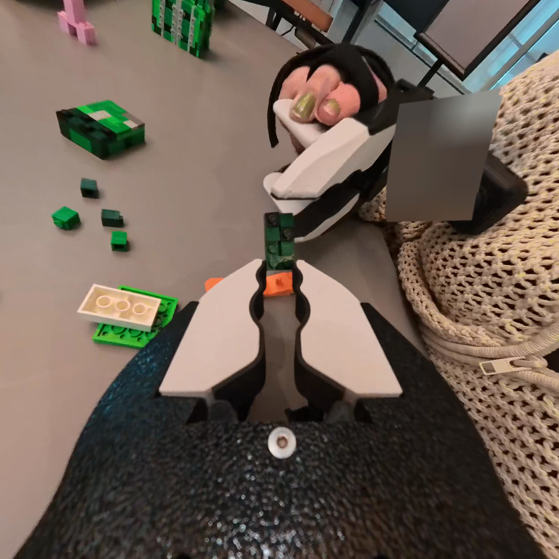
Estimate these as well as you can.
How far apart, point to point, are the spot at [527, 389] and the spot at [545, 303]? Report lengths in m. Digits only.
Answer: 0.057
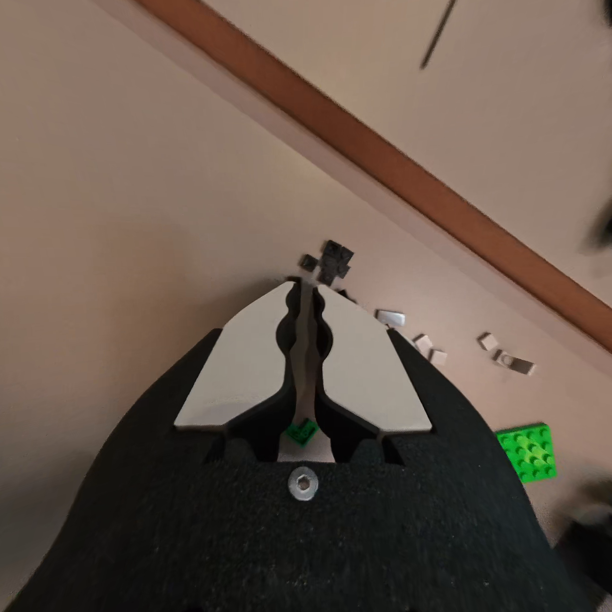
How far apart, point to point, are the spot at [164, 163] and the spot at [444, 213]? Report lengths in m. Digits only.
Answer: 0.159
